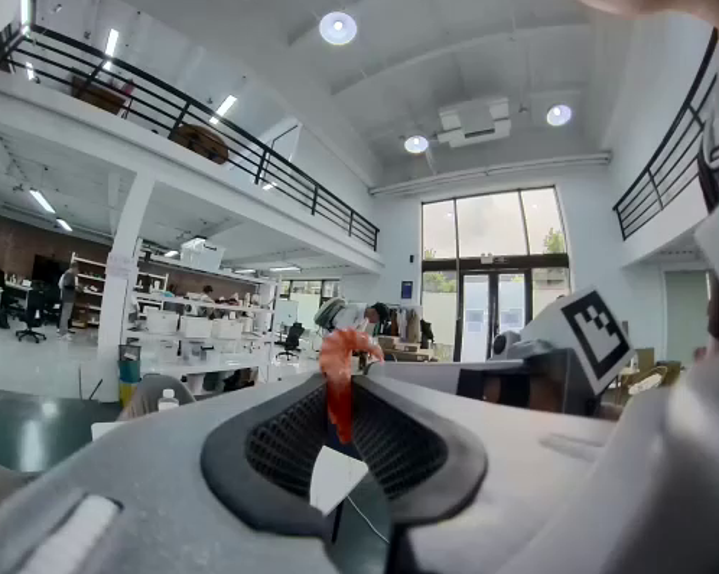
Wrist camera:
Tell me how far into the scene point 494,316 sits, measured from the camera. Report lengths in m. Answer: 4.65 m.
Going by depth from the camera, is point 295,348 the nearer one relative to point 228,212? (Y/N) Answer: N.
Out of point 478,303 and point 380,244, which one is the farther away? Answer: Point 380,244.
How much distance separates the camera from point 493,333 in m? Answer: 4.61 m.
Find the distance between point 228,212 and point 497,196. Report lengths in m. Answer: 5.88 m.
